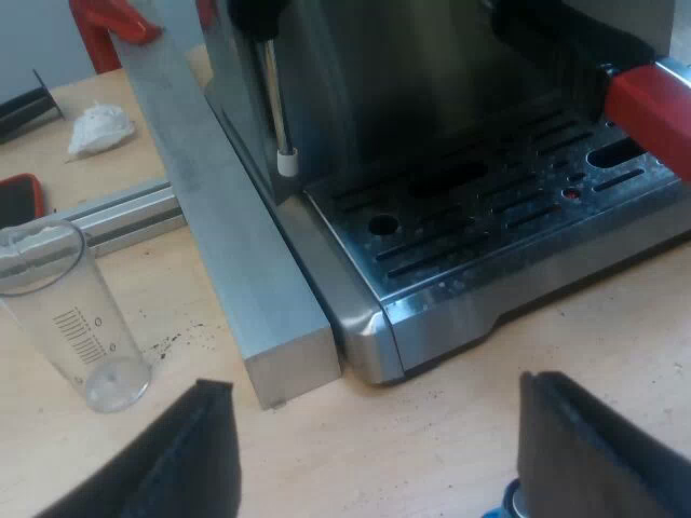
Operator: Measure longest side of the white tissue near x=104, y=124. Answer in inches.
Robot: 2.1
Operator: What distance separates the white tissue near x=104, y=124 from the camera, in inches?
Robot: 22.1
